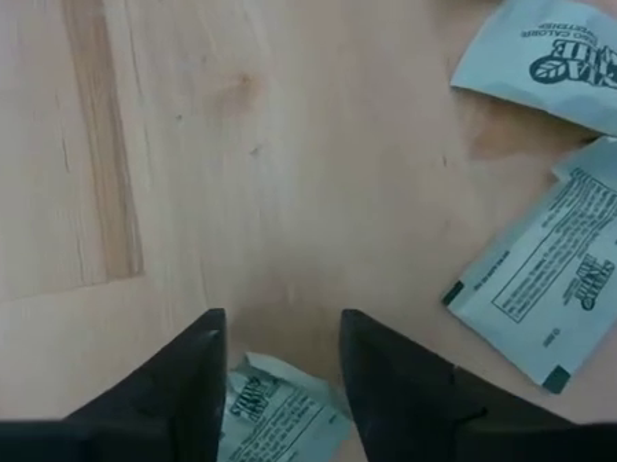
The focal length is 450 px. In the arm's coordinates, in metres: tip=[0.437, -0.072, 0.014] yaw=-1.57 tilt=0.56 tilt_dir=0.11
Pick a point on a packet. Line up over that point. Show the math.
Packet: pixel (557, 281)
Spot straight below the gripper: (285, 329)
Gap right in the image ≈ 0.065 m
Gap up in the image ≈ 0.011 m
Image right, in the arm's axes = (cos(yaw), sin(yaw)) = (cos(-1.57), sin(-1.57)) = (0.001, -1.000)
Image up, in the arm's axes = (-sin(yaw), cos(yaw)) = (1.000, 0.001)
Move = gap right × image right + gap up × image up = 0.065 × (0.001, -1.000) + 0.011 × (1.000, 0.001) = (0.011, -0.065) m
Target = tip + move = (0.437, -0.072) + (0.011, -0.065) = (0.448, -0.137) m
Distance to move = √(0.011² + (-0.065)²) = 0.066 m
Already lined up (within 0.02 m)? 0.066 ≥ 0.02, so no
